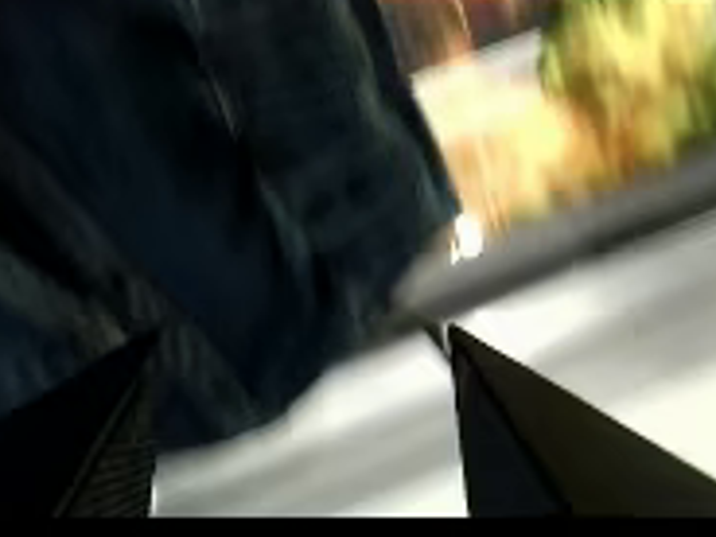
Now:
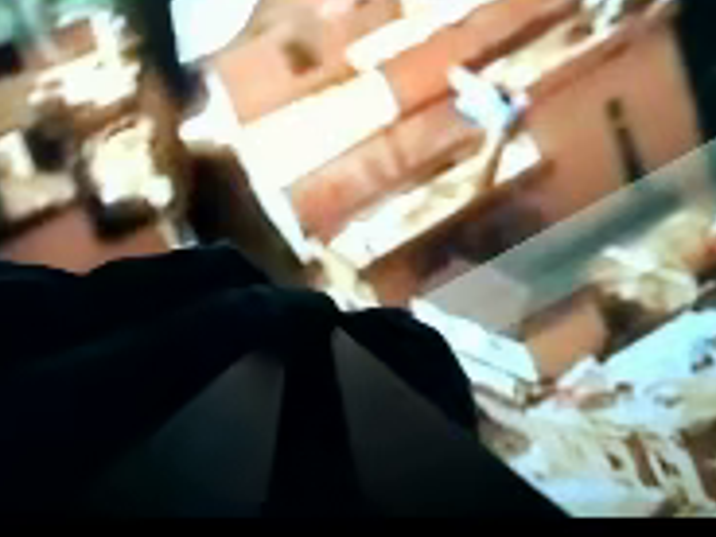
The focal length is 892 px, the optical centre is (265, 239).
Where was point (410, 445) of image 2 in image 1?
on the gripper
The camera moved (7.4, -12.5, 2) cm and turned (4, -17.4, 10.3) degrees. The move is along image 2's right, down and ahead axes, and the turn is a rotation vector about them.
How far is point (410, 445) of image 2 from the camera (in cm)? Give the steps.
Same point in image 1: it moves with the camera, so can't triangulate
Depth ≈ 11.7 cm
